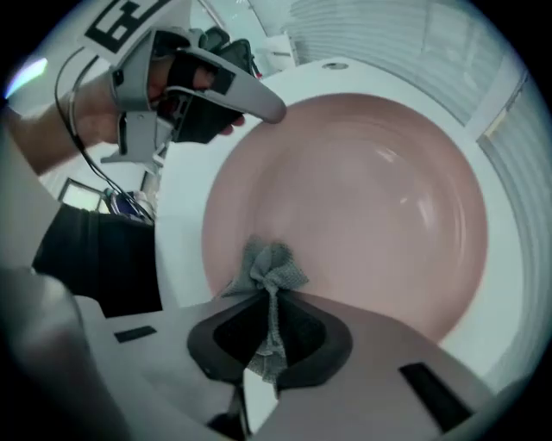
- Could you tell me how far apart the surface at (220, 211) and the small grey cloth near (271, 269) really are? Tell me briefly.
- ~7.5 centimeters
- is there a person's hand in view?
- yes, at the upper left
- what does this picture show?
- a gripper is holding a bunched grey cloth over a round pink surface with a white surround, while a hand holds another gripper device nearby.
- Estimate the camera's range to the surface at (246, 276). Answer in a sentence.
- The surface at (246, 276) sits about 11.3 centimeters away.
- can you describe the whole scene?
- it's a wide, round fisheye view looking past a gripper that is pinching a grey cloth against a smooth pink round surface set on white. at the upper left, a person's hand is holding another grey handheld gripper with cables and a black and white marker on it. pale, see-through looking panels curve along the right side.
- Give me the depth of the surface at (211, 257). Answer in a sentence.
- The depth is 11.5 centimeters.
